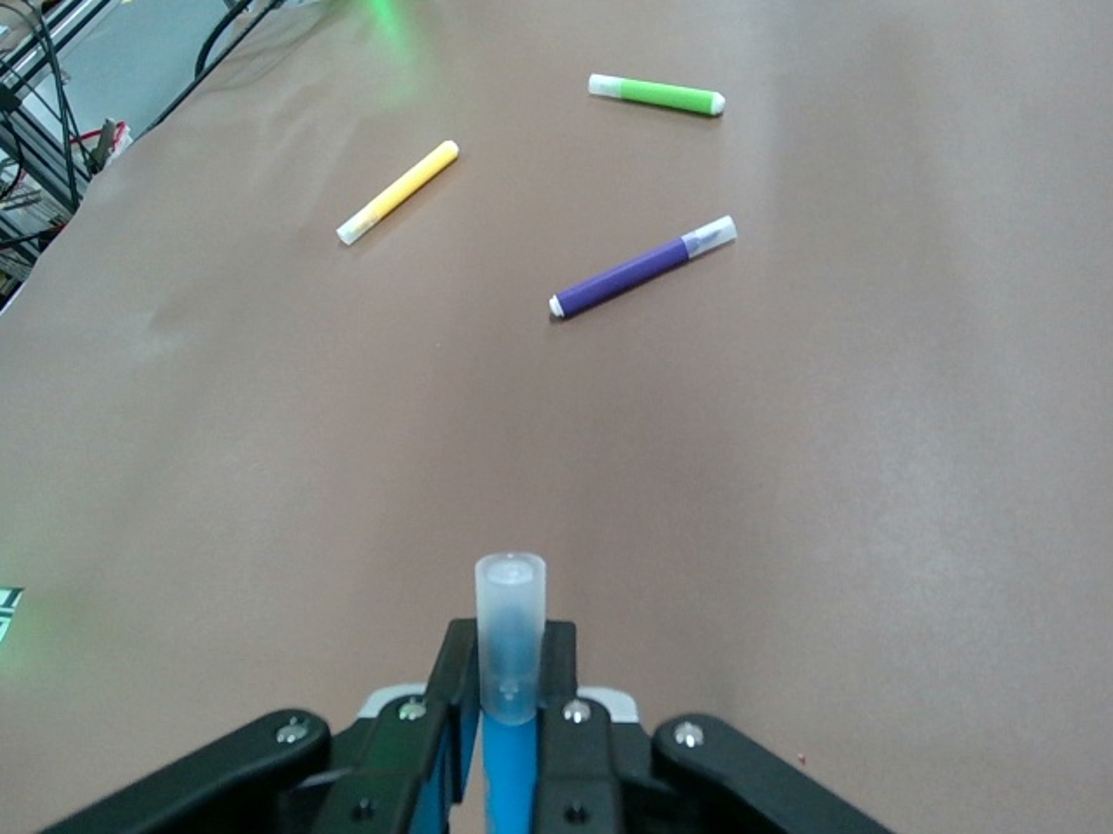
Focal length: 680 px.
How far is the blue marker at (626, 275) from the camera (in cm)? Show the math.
Actual size: about 13.3 cm
Edge pixels: (552, 310), (735, 225)
Size in pixels = sqrt((735 - 552)^2 + (310 - 225)^2) = 202 px
Distance = focal length * actual size / size in pixels = 680 * 13.3 / 202 = 44.8 cm
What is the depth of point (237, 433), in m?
0.48
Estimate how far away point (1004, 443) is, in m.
0.32
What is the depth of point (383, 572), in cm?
37.9
